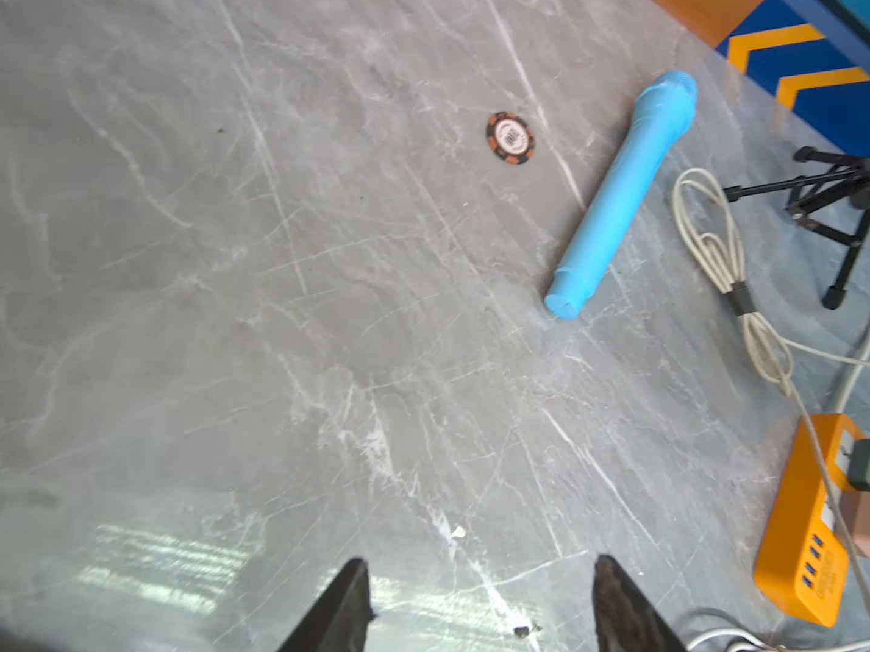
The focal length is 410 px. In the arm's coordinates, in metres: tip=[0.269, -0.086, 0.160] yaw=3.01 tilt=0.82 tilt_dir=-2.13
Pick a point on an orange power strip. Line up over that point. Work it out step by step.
Orange power strip: pixel (803, 560)
Where the gripper would land: (375, 510)
Error right in the picture ≈ 0.306 m
Error up in the picture ≈ -0.042 m
Picture right, in the arm's axes = (cos(yaw), sin(yaw)) = (cos(3.01), sin(3.01)) = (-0.991, 0.131)
Picture up, in the arm's axes = (-sin(yaw), cos(yaw)) = (-0.131, -0.991)
Move = error right × picture right + error up × picture up = 0.306 × (-0.991, 0.131) + (-0.042) × (-0.131, -0.991) = (-0.298, 0.082) m
Goal = tip + move = (0.269, -0.086) + (-0.298, 0.082) = (-0.029, -0.004) m
Distance to move = √((-0.298)² + 0.082²) = 0.309 m
Lined up before the move (within 0.02 m)? 0.309 ≥ 0.02, so no
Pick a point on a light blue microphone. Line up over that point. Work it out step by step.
Light blue microphone: pixel (664, 105)
Where the gripper would land: (375, 510)
Error right in the picture ≈ 0.201 m
Error up in the picture ≈ 0.283 m
Picture right, in the arm's axes = (cos(yaw), sin(yaw)) = (cos(3.01), sin(3.01)) = (-0.991, 0.131)
Picture up, in the arm's axes = (-sin(yaw), cos(yaw)) = (-0.131, -0.991)
Move = error right × picture right + error up × picture up = 0.201 × (-0.991, 0.131) + 0.283 × (-0.131, -0.991) = (-0.236, -0.254) m
Goal = tip + move = (0.269, -0.086) + (-0.236, -0.254) = (0.033, -0.340) m
Distance to move = √((-0.236)² + (-0.254)²) = 0.347 m
Lined up before the move (within 0.02 m)? 0.347 ≥ 0.02, so no
